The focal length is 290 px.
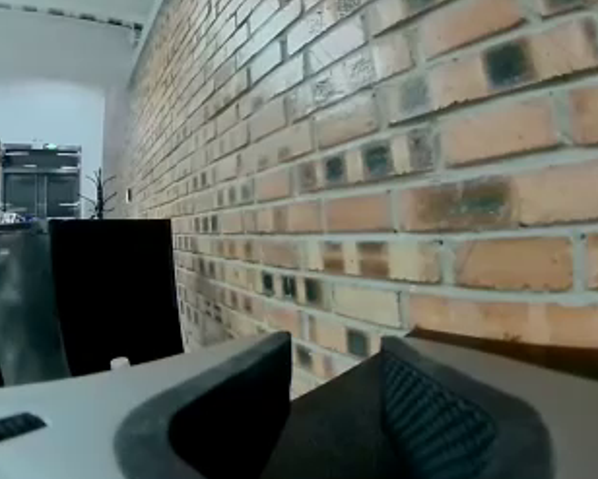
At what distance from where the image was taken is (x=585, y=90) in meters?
0.154

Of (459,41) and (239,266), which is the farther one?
(239,266)

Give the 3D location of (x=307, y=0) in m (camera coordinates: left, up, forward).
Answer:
(-0.007, 0.398, 0.392)

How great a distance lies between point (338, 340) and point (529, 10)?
469mm

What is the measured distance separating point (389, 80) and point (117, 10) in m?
2.513

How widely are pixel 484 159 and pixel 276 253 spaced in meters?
0.379

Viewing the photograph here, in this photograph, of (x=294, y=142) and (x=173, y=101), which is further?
(x=173, y=101)

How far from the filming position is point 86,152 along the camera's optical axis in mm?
2898

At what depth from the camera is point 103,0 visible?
5.067 ft

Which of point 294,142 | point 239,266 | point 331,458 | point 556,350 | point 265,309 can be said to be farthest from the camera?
point 239,266

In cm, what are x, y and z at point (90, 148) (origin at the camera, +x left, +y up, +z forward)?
(242.5, 96.1, 290.7)

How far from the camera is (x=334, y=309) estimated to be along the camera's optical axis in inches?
16.92

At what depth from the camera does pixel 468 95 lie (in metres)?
0.236

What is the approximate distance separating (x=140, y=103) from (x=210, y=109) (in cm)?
132.5

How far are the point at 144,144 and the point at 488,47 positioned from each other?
5.682 ft

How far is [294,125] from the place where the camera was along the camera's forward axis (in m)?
0.454

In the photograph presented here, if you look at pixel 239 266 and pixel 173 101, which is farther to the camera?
pixel 173 101

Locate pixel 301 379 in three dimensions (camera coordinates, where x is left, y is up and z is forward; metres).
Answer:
(-0.003, -0.255, 0.521)

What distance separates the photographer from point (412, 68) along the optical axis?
27.8cm

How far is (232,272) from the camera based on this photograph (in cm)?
69.7

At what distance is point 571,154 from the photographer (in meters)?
0.176

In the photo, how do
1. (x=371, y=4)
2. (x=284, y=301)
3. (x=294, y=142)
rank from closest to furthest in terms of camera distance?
1. (x=371, y=4)
2. (x=294, y=142)
3. (x=284, y=301)

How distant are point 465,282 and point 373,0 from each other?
36.7cm
